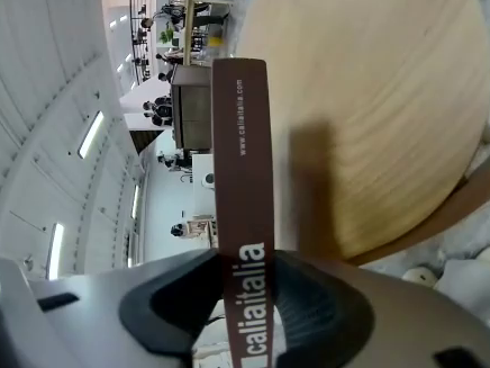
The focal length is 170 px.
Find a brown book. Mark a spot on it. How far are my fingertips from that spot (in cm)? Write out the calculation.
Where the fingertips would meet: pixel (239, 241), depth ≈ 10.7 cm
Brown book: pixel (242, 129), depth ≈ 9.2 cm
Forward = object depth - fingertip depth = 9.2 - 10.7 = -1.5 cm
Right of the fingertips ≈ 0.3 cm
Down from the fingertips ≈ -7.1 cm
Distance = √(forward² + right² + down²) = √((-1.5)² + 0.3² + (-7.1)²) = 7.3 cm
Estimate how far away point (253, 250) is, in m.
0.090
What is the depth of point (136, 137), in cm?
414.0
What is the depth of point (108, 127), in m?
2.951
